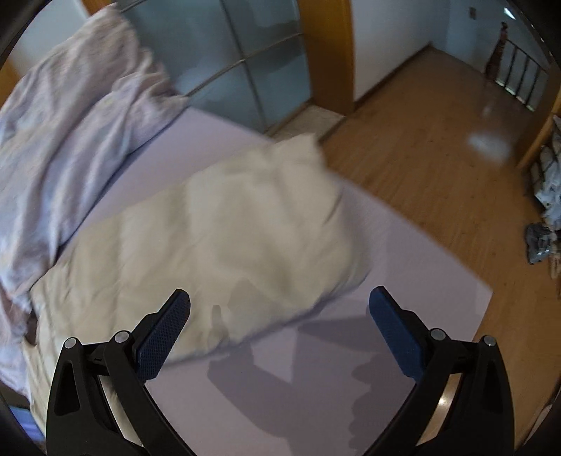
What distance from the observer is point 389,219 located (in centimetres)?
16.3

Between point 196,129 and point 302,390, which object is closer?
point 302,390

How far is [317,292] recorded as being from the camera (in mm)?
130

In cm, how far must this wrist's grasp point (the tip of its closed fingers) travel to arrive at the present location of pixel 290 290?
0.6

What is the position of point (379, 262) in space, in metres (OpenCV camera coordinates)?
(0.076, 0.026, 0.151)

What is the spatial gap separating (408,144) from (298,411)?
1362 mm

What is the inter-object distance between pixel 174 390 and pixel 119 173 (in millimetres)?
337

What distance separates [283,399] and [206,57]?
1069 millimetres

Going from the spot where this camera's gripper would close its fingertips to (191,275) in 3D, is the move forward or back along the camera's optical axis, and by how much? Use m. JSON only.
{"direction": "forward", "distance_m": 0.021}

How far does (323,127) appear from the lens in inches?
47.47

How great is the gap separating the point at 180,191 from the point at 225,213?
76 mm

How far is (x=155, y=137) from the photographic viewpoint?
0.302 m

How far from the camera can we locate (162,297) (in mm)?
143

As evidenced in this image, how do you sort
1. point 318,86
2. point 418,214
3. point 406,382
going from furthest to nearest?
point 318,86 → point 418,214 → point 406,382

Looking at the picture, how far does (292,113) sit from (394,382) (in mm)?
1435

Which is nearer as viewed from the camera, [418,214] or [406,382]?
[406,382]

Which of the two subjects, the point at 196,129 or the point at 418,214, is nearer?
the point at 196,129

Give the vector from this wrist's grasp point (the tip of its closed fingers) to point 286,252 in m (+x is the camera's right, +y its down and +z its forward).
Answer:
(0.003, -0.020, 0.011)

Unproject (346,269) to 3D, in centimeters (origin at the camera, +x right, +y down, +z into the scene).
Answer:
(4.3, 2.7, 13.4)

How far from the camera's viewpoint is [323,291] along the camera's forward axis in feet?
0.428

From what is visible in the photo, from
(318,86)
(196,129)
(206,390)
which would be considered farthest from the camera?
(318,86)

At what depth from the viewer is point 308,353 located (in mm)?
135

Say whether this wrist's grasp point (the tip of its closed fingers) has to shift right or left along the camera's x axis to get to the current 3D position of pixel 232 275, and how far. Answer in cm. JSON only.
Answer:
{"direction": "left", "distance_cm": 3.3}

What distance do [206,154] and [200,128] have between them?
6.6cm

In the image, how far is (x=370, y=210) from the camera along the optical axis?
0.170m

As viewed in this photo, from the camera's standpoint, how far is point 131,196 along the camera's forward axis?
251 millimetres

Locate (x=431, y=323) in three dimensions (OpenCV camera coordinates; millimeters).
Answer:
(114, 72, 121)
